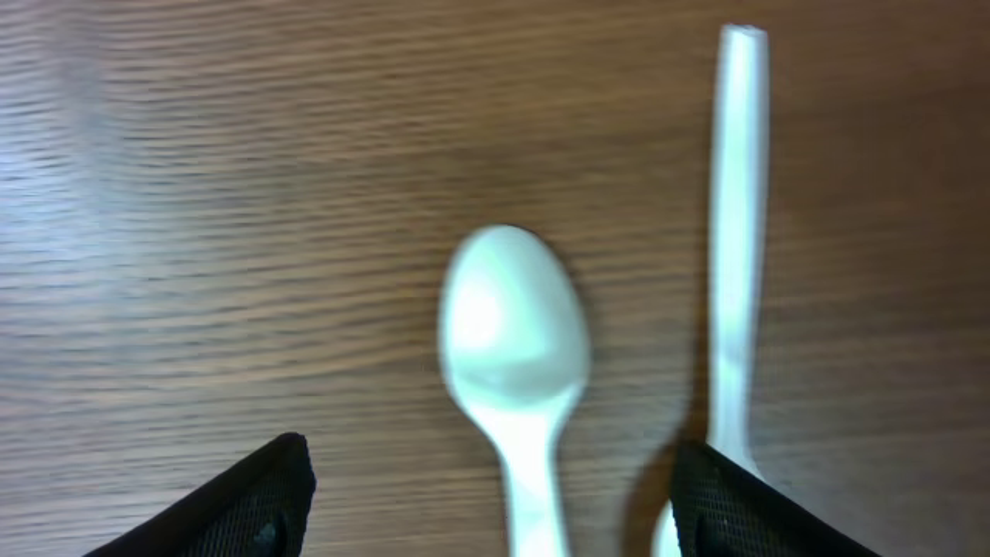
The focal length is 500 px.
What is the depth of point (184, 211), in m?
0.120
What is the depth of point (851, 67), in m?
0.122
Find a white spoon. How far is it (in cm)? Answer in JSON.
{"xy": [514, 333], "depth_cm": 12.3}
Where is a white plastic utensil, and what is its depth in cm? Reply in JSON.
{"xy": [740, 90], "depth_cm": 12.2}
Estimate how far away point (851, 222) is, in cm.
12.8
